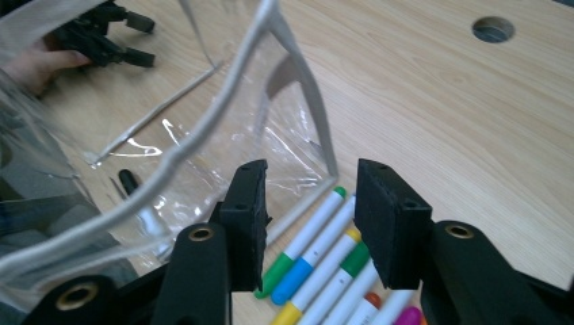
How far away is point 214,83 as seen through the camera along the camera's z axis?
1.355ft

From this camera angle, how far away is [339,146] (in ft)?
1.12

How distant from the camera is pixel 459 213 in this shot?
0.29 metres

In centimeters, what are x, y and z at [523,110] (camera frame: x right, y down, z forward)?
(26.7, -5.9, 32.9)

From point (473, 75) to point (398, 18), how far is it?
0.440 feet

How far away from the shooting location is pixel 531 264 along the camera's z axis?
26.2cm

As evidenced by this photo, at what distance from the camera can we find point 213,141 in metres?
0.37

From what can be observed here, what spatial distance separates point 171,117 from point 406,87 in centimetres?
30.9

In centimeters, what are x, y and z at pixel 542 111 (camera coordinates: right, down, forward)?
(28.4, -5.6, 32.4)

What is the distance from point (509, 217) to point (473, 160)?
0.212ft

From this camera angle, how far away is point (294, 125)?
0.36 m

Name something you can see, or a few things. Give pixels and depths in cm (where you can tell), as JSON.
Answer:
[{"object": "pouch", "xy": [168, 155]}, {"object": "markers", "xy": [318, 249], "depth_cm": 28.1}]

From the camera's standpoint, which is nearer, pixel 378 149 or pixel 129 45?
pixel 378 149

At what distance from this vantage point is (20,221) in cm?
40.5

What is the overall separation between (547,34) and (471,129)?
0.18 m

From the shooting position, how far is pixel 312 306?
0.26 m

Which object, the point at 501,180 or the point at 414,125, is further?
the point at 414,125

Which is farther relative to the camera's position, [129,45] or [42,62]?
[129,45]
